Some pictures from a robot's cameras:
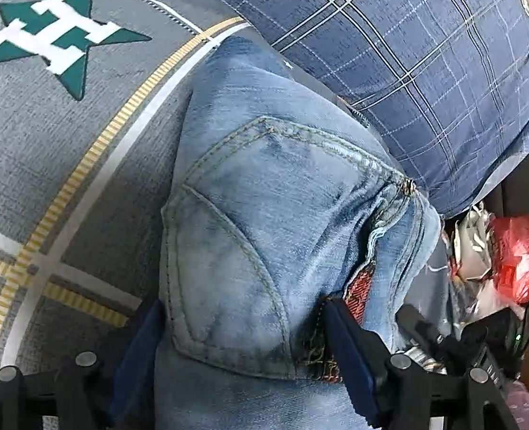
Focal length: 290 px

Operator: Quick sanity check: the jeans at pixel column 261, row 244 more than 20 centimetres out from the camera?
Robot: No.
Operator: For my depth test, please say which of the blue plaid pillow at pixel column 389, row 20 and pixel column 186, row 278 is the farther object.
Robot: The blue plaid pillow at pixel column 389, row 20.
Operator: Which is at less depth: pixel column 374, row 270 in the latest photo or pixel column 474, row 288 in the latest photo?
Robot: Pixel column 374, row 270 in the latest photo.
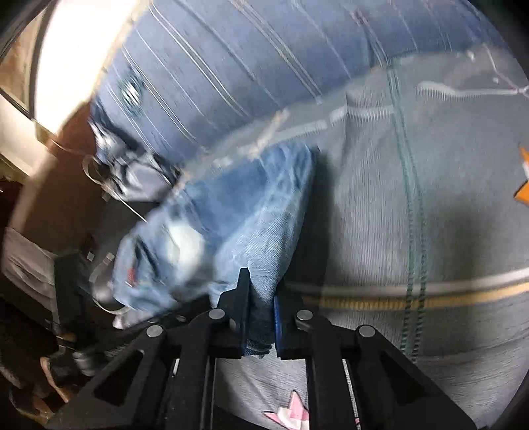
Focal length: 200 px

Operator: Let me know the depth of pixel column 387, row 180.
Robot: Around 15.7 centimetres.
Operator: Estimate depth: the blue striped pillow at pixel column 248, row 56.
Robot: Around 27.0 centimetres.
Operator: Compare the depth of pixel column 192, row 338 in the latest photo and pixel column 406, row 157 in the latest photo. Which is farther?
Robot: Pixel column 406, row 157 in the latest photo.
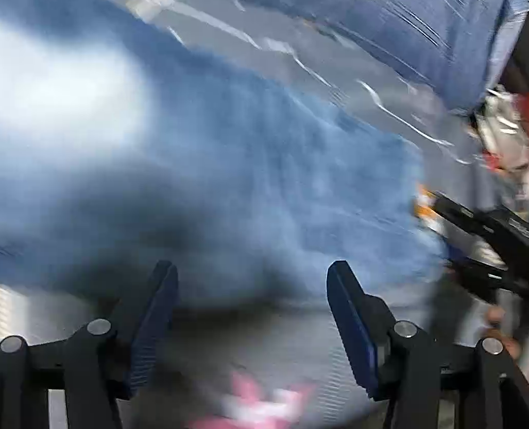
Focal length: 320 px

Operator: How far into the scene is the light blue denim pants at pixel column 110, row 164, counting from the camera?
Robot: Around 16.5 centimetres.
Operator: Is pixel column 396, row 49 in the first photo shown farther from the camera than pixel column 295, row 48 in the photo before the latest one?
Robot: Yes.
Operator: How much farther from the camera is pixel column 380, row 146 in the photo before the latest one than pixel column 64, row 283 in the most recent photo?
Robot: 3.7 centimetres.
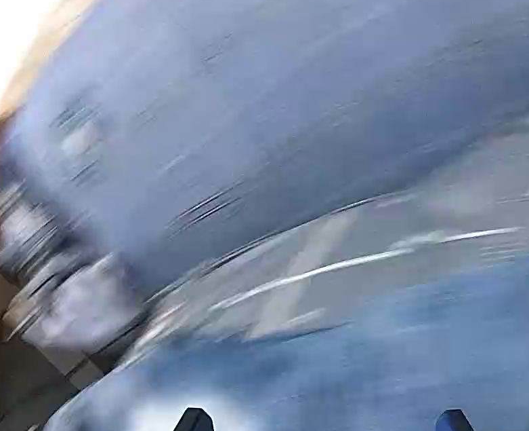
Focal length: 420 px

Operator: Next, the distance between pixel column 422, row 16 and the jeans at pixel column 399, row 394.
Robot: Around 34.4 centimetres.
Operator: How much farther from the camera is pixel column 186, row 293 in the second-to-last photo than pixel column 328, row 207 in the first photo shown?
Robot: 5.0 centimetres.
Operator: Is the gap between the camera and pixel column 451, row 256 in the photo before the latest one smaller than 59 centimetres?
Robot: Yes.
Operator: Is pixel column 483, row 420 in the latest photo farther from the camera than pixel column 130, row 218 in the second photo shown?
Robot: No.
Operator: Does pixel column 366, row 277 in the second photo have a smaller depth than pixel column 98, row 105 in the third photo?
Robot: Yes.
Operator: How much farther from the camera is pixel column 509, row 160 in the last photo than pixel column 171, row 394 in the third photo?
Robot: 15.9 centimetres.
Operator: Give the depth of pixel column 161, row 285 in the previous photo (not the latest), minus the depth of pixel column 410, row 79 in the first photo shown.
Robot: -26.3 centimetres.
